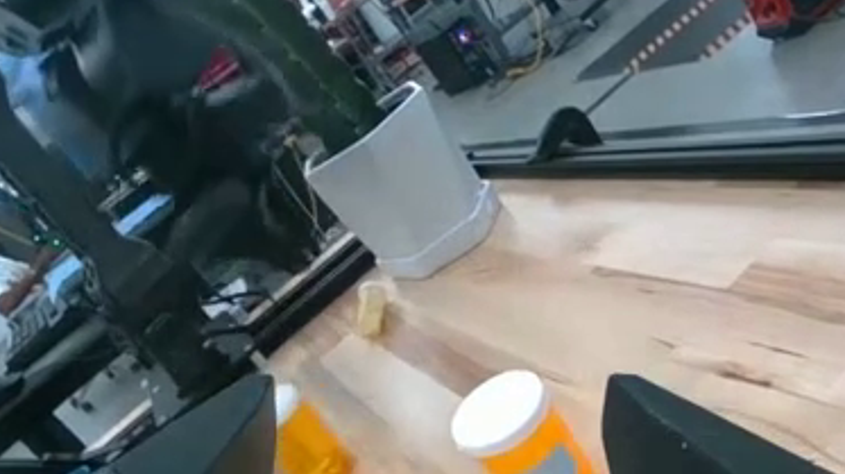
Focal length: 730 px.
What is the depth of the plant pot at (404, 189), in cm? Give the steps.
Real span ≈ 13.0 cm
Edges: (356, 237), (459, 146)
Apparent span = sqrt((459 - 356)^2 + (237 - 146)^2) = 137 px
Depth = focal length * real span / apparent span = 730 * 13.0 / 137 = 69.3 cm
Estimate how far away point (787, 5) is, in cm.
275.7
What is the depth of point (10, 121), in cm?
65.1
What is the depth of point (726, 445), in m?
0.077
